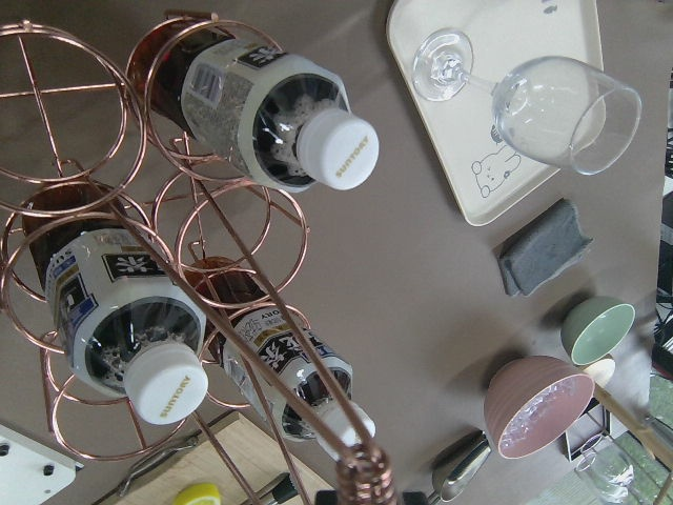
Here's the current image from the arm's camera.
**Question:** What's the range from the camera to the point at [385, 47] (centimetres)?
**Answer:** The camera is 45 cm from the point at [385, 47].

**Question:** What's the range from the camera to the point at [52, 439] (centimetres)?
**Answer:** The camera is 53 cm from the point at [52, 439].

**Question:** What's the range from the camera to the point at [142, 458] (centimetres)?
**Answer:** The camera is 60 cm from the point at [142, 458].

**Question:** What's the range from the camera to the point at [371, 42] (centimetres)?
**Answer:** The camera is 44 cm from the point at [371, 42].

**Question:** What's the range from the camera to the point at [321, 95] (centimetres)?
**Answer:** The camera is 22 cm from the point at [321, 95].

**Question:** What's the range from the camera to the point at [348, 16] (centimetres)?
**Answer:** The camera is 42 cm from the point at [348, 16].

